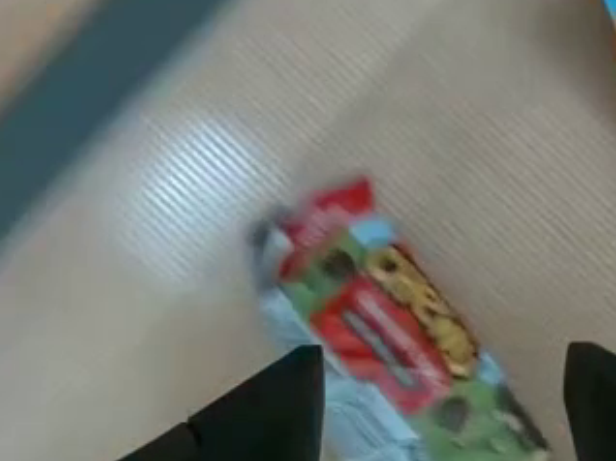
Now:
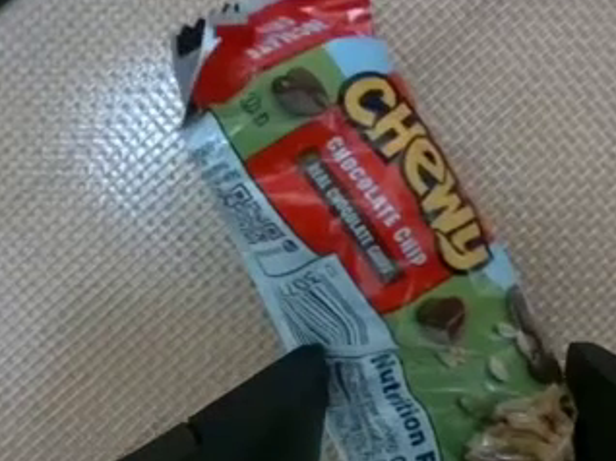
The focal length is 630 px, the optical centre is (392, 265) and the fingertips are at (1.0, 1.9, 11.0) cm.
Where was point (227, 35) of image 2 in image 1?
[286, 231]
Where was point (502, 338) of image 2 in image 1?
[497, 421]
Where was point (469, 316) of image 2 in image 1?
[471, 408]
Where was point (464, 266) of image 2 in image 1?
[463, 373]
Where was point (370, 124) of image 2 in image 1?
[386, 280]
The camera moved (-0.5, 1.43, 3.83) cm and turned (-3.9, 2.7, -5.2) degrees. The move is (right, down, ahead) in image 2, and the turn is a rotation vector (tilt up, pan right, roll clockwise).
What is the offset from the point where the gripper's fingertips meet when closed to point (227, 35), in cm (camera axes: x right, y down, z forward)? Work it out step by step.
Match in image 1: (286, 231)
Lens distortion: small
With the camera's turn undone = (286, 231) rotated by (3.9, -2.7, 5.2) degrees = (260, 176)
Disparity in y = 176 − 35 = 141 px
Pixels from centre = 176 − 265 = -89 px
Depth = (focal length × move down − pixels from centre × move ahead) / disparity = (630 × 1.43 − (-89) × 3.83) / 141 = (900.9 − (-340.87)) / 141 = 1241.77 / 141 = 8.8 cm
Right of the camera = (x − centre x) × depth / focal length = (227 − 392) × 8.8 / 630 = -2.3 cm
Down from the camera = (y − centre y) × depth / focal length = (35 − 265) × 8.8 / 630 = -3.2 cm
From the fingertips = (right, down, depth) − fingertips = (-2.3, -3.2, 8.8) − (1.0, 1.9, 11.0) = (-3.3, -5.1, -2.2) cm
Would the fingertips close on that exact spot? no
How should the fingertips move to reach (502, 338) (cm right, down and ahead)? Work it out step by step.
Match in image 1: (497, 421)
Lens distortion: small
With the camera's turn undone = (497, 421) rotated by (3.9, -2.7, 5.2) degrees = (453, 383)
Disparity in x = 453 − 502 = -49 px
Pixels from centre = 453 − 392 = 61 px
Depth = (focal length × move right − pixels from centre × move ahead) / disparity = (630 × (-0.5) − 61 × 3.83) / (-49) = (-315 − 233.63) / (-49) = -548.63 / (-49) = 11.2 cm
Right of the camera = (x − centre x) × depth / focal length = (502 − 392) × 11.2 / 630 = 2.0 cm
Down from the camera = (y − centre y) × depth / focal length = (338 − 265) × 11.2 / 630 = 1.3 cm
From the fingertips = (right, down, depth) − fingertips = (2.0, 1.3, 11.2) − (1.0, 1.9, 11.0) = (1.0, -0.6, 0.2) cm
Would the fingertips close on that exact spot? yes
